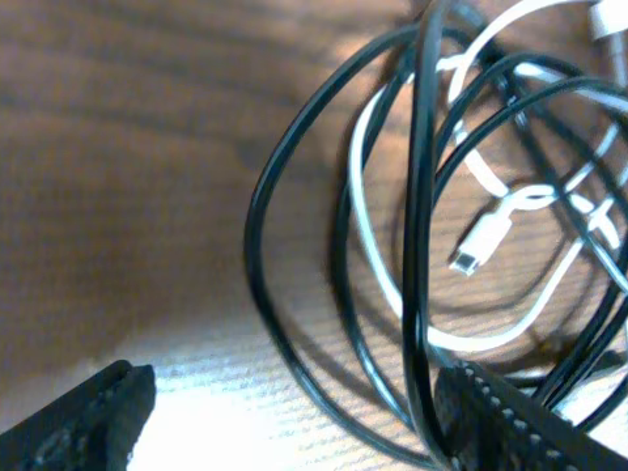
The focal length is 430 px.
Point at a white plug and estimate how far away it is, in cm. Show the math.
Location: (484, 237)
Edge pixels: (460, 271), (503, 210)
Apparent span = √((503 - 460)² + (271 - 210)²) = 75 px
Actual span ≈ 2.8 cm
Distance = focal length · actual span / apparent span = 430 · 2.8 / 75 = 16.1 cm
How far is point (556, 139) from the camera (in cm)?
17.1
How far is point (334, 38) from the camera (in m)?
0.131
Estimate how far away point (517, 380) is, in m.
0.168
